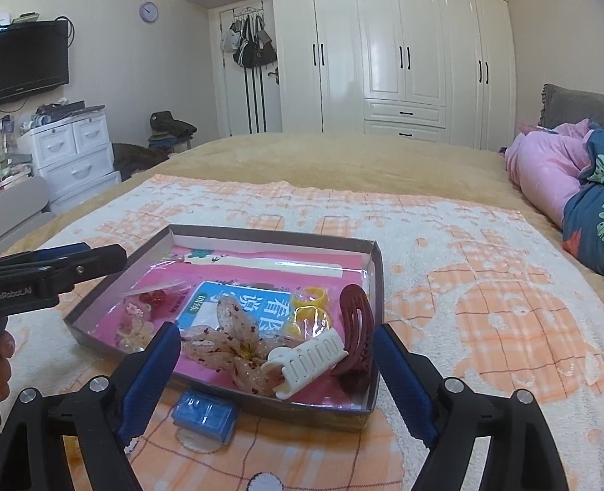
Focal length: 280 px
the point at column 289, row 119 z-depth	2523 mm.
farther of the point at column 247, row 344 and the point at column 430, row 222	The point at column 430, row 222.
the point at column 58, row 104 distance from viewpoint	989 mm.
